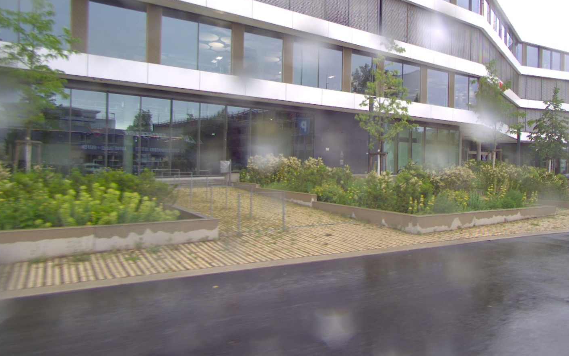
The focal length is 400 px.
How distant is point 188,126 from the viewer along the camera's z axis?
1448 inches

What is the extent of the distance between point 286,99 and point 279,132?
1352 cm

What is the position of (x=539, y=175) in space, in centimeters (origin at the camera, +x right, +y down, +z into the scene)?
(992, -7, 1447)

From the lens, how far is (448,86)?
3280 centimetres

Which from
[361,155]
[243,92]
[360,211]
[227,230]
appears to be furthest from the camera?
[361,155]

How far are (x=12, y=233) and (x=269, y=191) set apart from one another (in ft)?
28.8

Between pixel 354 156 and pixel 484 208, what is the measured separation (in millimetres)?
20472

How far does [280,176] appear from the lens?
16887mm

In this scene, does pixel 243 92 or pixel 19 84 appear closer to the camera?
pixel 19 84

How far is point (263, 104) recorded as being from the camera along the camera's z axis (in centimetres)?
2605

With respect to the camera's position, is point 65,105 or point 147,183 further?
point 65,105

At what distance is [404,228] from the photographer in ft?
27.7

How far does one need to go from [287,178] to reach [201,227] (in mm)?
6792

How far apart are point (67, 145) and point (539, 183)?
71.4ft

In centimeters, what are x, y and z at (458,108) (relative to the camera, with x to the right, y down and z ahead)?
(1508, -572, 3279)

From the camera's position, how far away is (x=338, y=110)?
2900 centimetres

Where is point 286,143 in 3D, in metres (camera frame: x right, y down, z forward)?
(0.24, -3.36, 39.73)

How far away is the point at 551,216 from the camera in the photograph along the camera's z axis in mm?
10164

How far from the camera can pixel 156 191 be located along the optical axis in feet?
28.7

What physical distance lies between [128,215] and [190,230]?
1058 millimetres

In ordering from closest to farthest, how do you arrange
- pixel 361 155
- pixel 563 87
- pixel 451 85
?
pixel 361 155 → pixel 451 85 → pixel 563 87

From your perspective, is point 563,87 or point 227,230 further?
point 563,87

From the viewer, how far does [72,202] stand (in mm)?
8058
